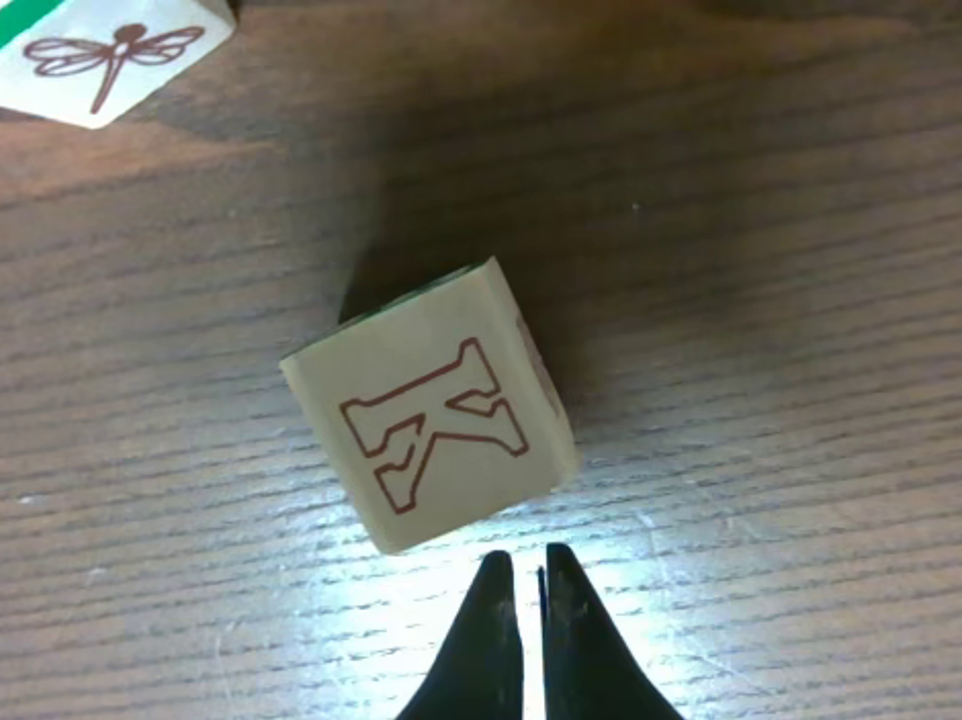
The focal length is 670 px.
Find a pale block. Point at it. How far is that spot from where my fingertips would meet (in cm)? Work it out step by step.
Where the fingertips would meet: pixel (510, 608), depth ≈ 9.5 cm
Pale block: pixel (424, 389), depth ≈ 8.8 cm
Ahead = object depth − fingertip depth = 8.8 − 9.5 = -0.7 cm
Right of the fingertips ≈ -1.1 cm
Down from the fingertips ≈ -3.2 cm
Distance = √(ahead² + right² + down²) = √((-0.7)² + (-1.1)² + (-3.2)²) = 3.5 cm
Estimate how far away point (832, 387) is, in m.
0.115
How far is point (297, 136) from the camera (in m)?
0.108
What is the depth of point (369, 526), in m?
0.092
